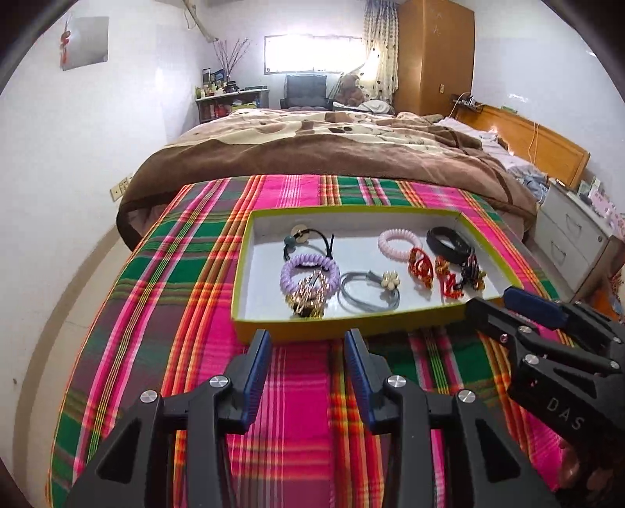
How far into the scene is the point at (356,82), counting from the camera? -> 2002 millimetres.
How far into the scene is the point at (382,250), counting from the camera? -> 255 millimetres.
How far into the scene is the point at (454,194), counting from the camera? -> 397 millimetres.
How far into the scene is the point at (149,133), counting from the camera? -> 1317 millimetres.
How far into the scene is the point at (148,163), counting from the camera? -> 644 millimetres.
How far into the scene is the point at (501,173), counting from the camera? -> 738 millimetres.
